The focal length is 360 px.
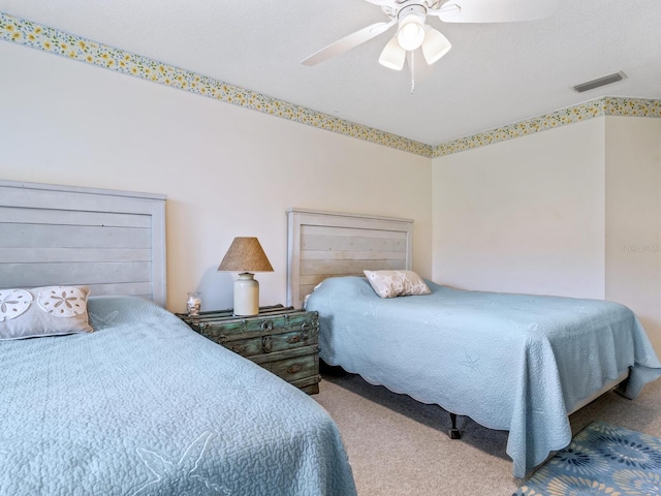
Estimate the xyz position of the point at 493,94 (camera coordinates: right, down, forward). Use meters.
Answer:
(1.31, -1.24, 2.94)

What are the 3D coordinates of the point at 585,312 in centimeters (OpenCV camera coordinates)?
(148, 37, 211)

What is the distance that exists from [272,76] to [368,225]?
5.19ft

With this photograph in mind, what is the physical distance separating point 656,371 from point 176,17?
11.8 ft

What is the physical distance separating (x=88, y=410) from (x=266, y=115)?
2.62 metres

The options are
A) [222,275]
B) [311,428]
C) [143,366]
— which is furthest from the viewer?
[222,275]

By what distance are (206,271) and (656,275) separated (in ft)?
12.2

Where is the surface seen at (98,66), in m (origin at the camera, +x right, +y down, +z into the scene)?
(-1.45, -1.13, 2.27)

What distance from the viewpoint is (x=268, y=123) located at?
3002 millimetres

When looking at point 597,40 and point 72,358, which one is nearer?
point 72,358

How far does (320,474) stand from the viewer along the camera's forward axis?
77cm

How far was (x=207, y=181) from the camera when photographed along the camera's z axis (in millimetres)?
2682

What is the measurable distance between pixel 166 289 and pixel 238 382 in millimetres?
1718

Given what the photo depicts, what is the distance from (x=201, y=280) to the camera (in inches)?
105

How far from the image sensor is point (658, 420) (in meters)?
2.26

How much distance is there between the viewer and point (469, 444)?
199 centimetres

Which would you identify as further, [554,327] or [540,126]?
[540,126]

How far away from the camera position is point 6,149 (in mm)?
1995

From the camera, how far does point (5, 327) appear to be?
148 centimetres

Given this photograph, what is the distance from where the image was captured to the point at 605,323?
2109 mm

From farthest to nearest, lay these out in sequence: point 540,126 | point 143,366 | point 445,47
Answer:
point 540,126
point 445,47
point 143,366

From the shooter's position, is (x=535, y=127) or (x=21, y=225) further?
(x=535, y=127)

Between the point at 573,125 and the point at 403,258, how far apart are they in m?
1.93
